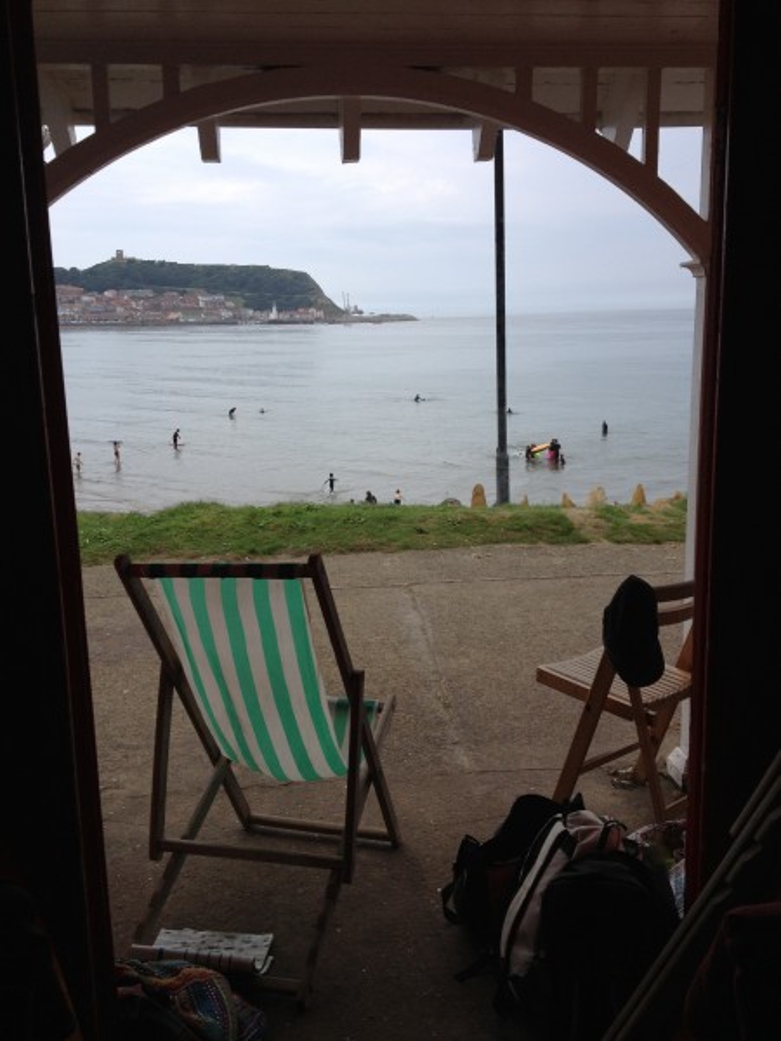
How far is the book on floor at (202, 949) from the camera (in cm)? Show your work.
Edge pixels: (131, 946), (273, 955)
Physical size ~ 37.6 cm
Size in the image = sqrt((273 - 131)**2 + (955 - 946)**2) = 142 px
Focal length ~ 920 px
Depth = focal length * physical size / size in the image = 920 * 37.6 / 142 = 243.6 cm
